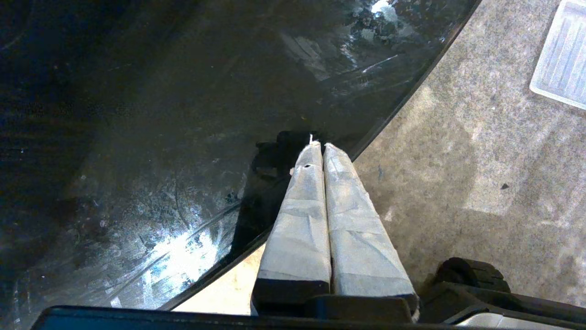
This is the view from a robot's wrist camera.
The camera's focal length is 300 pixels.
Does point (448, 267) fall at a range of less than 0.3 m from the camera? no
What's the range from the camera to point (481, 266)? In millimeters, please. about 506 mm
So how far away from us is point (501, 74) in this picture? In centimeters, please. about 56.7 cm
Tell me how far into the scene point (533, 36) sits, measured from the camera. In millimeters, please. about 563 mm
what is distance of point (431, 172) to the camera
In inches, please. about 22.8 in
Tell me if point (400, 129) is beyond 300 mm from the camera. yes
